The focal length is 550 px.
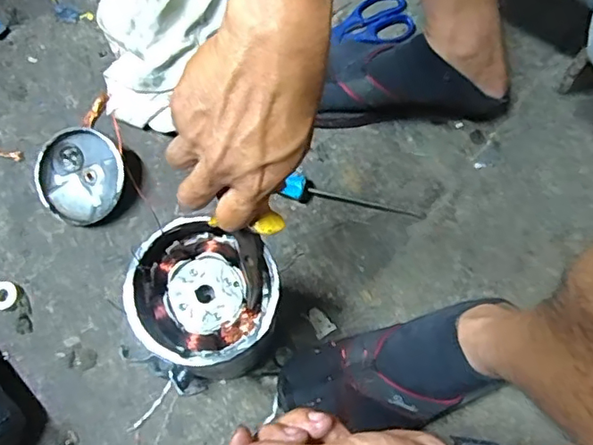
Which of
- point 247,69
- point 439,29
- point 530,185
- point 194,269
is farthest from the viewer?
point 530,185

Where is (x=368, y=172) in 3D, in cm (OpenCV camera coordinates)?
(8.6, -5.9, 67.0)

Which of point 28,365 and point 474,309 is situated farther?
point 28,365

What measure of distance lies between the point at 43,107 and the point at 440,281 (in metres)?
0.529

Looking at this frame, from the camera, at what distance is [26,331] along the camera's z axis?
594 mm

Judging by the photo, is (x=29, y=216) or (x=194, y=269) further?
(x=29, y=216)

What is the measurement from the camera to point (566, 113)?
70.5 cm

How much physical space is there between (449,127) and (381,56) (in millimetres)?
131

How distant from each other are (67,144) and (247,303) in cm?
33.7

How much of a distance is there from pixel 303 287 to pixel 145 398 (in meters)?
0.209

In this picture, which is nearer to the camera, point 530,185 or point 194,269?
point 194,269

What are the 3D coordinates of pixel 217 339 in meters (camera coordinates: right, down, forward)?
(-0.062, 0.091, 0.427)

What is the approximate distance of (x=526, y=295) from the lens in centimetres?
63.0

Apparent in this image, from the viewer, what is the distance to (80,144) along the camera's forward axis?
630 mm

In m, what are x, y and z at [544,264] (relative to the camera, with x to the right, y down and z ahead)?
(0.275, 0.047, 0.634)

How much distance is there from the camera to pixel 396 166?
2.201ft

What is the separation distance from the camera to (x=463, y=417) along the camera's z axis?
1.967 ft

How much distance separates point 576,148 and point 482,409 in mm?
335

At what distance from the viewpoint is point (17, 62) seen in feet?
2.252

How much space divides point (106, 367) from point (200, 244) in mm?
233

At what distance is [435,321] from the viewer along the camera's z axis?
0.541 meters

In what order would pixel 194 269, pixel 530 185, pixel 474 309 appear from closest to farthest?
pixel 194 269
pixel 474 309
pixel 530 185

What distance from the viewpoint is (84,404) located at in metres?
0.577
